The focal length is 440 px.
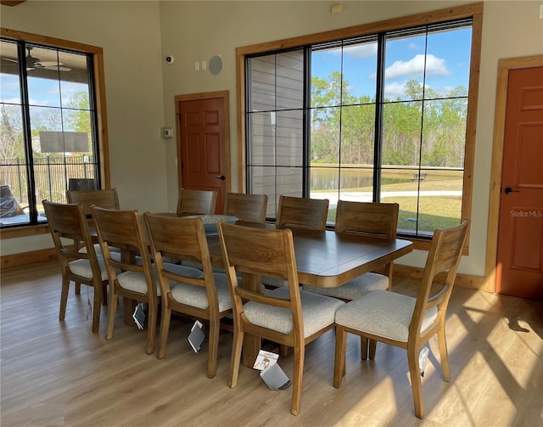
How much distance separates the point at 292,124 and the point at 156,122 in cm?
217

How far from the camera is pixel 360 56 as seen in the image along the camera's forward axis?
15.3ft

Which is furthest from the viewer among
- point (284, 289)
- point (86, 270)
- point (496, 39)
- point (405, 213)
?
point (405, 213)

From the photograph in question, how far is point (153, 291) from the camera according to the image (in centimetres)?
271

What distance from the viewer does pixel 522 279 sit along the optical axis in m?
3.87

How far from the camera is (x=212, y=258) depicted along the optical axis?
2385 millimetres

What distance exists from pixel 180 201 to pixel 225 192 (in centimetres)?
181

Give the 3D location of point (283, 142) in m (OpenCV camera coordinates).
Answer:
(0.15, -0.88, 5.43)

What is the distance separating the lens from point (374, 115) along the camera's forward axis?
4613 mm

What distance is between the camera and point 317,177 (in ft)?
16.9

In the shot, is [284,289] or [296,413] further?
[284,289]

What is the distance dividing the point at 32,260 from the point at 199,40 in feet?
11.4

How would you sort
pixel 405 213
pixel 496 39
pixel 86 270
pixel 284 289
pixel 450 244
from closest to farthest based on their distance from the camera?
pixel 450 244, pixel 284 289, pixel 86 270, pixel 496 39, pixel 405 213

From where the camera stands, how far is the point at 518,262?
3.87m

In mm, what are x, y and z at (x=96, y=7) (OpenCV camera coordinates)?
(-2199, -2587, 5492)

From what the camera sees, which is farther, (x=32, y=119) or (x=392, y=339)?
(x=32, y=119)

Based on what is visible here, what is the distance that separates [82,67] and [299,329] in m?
4.90

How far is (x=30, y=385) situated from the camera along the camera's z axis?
94.5 inches

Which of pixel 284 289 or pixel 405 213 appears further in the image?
pixel 405 213

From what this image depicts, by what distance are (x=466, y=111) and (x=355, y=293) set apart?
7.90ft

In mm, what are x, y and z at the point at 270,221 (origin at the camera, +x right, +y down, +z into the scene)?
(-16, 96, 5512)

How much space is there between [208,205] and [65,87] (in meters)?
2.83

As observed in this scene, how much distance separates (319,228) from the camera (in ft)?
10.6
